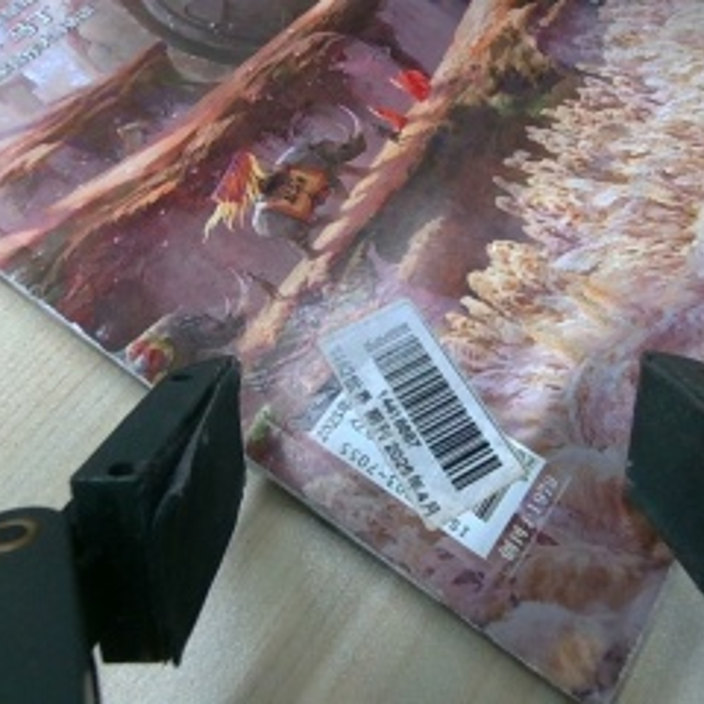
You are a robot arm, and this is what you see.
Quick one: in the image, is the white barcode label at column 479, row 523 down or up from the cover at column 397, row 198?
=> down
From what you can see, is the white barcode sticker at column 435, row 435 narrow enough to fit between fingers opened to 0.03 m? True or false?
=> true
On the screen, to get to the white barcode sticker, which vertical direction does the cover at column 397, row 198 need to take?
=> down
